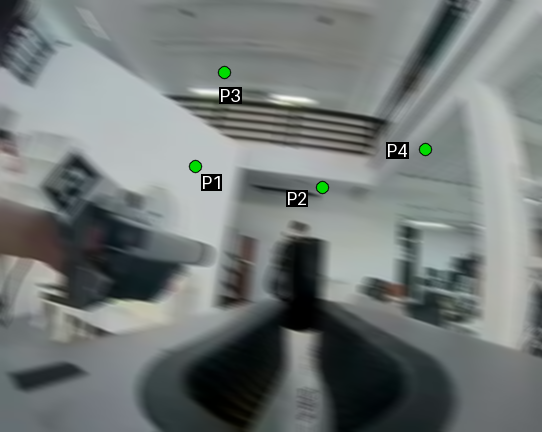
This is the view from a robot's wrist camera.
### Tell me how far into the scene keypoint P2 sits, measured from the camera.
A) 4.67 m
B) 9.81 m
A)

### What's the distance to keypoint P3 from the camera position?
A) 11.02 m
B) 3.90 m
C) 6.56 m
C)

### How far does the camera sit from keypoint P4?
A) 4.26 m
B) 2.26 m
B)

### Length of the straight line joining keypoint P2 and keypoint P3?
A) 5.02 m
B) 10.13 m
A)

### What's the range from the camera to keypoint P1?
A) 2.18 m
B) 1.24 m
A)

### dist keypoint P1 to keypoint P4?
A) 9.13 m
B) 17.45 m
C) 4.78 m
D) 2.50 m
D)

